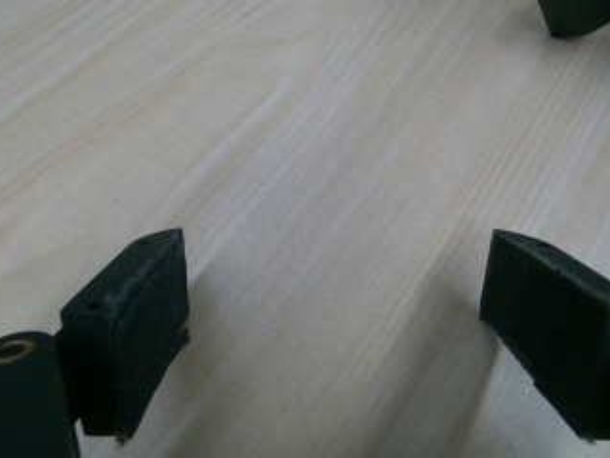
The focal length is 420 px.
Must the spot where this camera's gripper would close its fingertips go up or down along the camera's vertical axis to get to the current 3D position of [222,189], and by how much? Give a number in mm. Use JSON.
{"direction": "up", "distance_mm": 19}

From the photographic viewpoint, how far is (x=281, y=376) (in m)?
0.100

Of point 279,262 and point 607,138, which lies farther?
point 607,138

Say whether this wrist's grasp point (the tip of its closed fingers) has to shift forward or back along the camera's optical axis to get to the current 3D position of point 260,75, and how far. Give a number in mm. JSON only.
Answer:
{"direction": "forward", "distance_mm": 27}

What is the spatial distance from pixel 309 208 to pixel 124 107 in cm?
6.9

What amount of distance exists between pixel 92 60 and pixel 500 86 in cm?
14.0

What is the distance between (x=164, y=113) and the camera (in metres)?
0.132

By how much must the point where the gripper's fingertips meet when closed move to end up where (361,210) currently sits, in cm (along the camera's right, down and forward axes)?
(0.8, -1.3, 0.6)

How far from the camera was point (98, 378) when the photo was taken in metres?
0.063

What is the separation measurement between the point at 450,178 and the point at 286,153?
5.0 cm

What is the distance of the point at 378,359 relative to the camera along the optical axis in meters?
0.102

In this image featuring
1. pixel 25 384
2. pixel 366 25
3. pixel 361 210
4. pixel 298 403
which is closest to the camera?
pixel 25 384

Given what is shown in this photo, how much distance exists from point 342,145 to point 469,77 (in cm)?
5.4

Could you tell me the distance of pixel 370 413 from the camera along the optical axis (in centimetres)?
9.7

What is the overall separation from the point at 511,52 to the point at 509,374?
0.112 metres

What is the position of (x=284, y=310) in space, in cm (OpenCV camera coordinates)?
(-0.5, 2.1, 10.7)

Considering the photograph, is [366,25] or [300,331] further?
[366,25]

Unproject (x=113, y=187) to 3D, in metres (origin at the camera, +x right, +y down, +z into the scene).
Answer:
(-0.056, -0.012, 0.120)

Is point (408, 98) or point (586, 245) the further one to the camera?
point (408, 98)

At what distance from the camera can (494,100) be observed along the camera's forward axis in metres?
0.138

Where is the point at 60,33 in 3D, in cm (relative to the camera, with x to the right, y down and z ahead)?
(-8.8, -7.0, 14.6)

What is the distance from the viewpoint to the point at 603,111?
0.449ft

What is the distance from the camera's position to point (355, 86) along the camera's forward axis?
0.458 feet

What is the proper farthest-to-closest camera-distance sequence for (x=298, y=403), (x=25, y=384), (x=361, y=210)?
1. (x=361, y=210)
2. (x=298, y=403)
3. (x=25, y=384)

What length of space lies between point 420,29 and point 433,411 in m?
0.130

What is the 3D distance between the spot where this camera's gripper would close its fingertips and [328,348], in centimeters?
2.5

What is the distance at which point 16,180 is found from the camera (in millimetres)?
120
